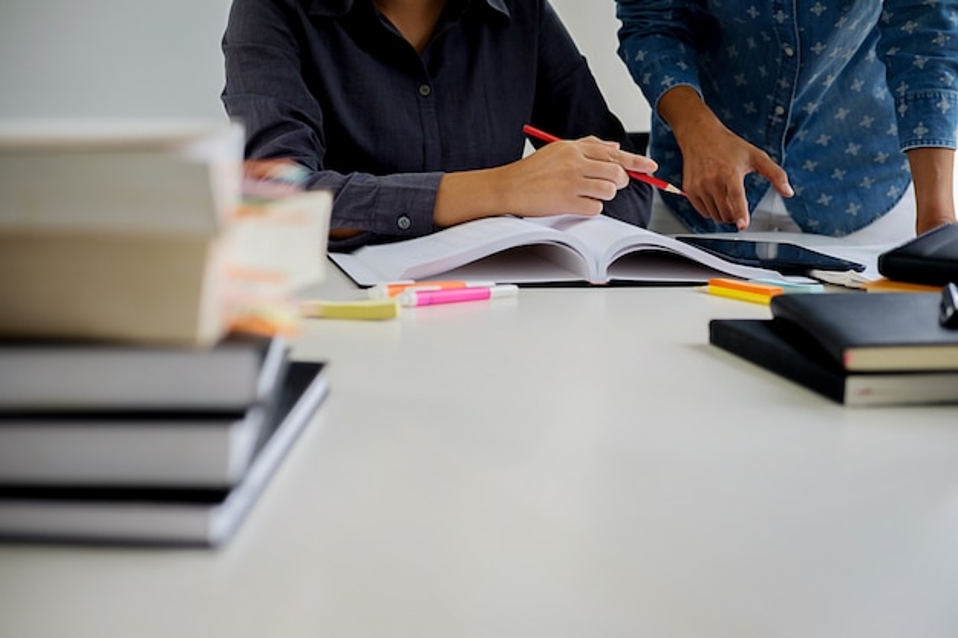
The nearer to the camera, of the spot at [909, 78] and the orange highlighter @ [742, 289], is the orange highlighter @ [742, 289].
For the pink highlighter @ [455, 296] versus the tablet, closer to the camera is the pink highlighter.
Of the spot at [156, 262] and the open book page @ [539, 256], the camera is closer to the spot at [156, 262].
